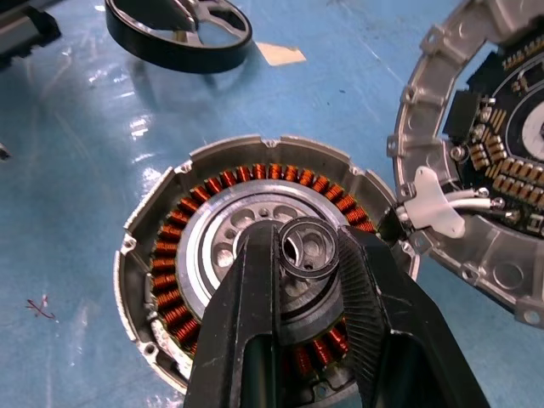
- How far would I have to move to get from the spoked rotor @ 183,59 to the white connector @ 429,209 in a straight line?
- Around 5.7in
- How far would I have to move to get from the spot at 490,69 to the spot at 411,264 in a straight line?
- Around 2.5in
- How far would I have to move to get from the spot at 484,386 to the spot at 218,257 in a straight line?
- Around 4.1in
- How far would I have to move to get from the spot at 16,313 to the spot at 281,278 in a straight line?
- Around 4.2in
- Give me the depth of the spoked rotor @ 183,59.
- Around 7.0in
- Depth of the spot at 281,278 from the viewer?
- Around 4.0in
- What's the distance to the spot at 490,69 from the camera position?
- Around 3.9in
